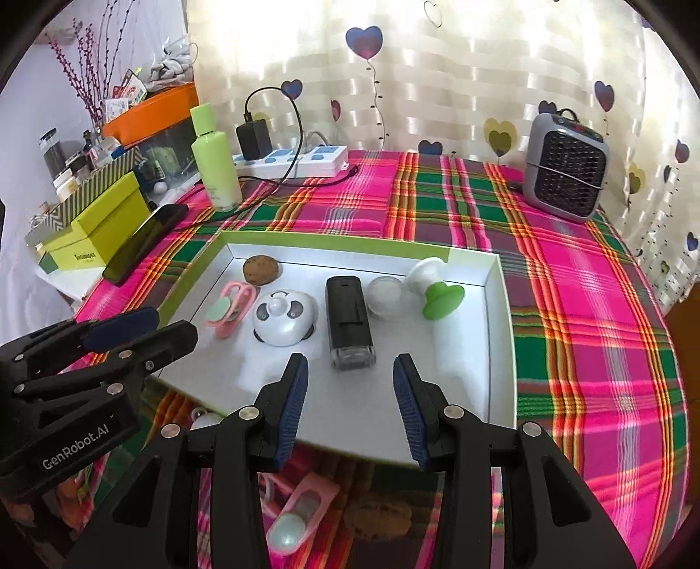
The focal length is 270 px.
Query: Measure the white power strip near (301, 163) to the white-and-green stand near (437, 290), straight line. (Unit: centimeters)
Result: 29.4
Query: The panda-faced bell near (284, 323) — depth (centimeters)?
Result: 17.6
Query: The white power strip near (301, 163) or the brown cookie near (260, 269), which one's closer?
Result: brown cookie
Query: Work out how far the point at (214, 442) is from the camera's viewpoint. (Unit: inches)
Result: 2.6
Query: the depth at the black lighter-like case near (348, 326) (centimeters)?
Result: 16.4
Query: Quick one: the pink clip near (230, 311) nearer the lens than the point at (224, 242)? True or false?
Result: True.
